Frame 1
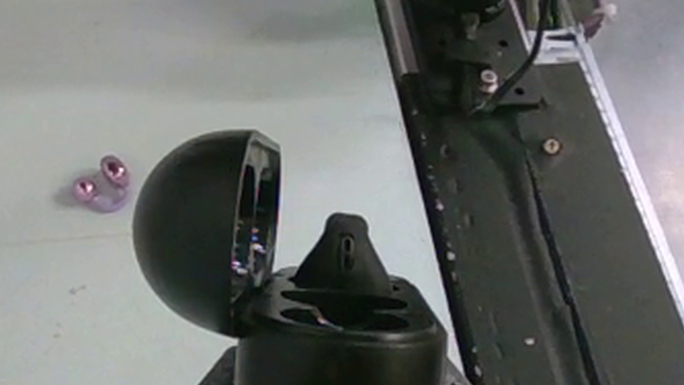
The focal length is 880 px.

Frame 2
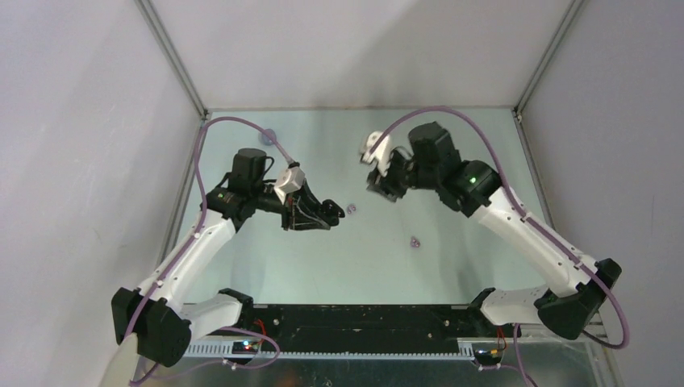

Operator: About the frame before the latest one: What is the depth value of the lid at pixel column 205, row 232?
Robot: Approximately 97 millimeters.
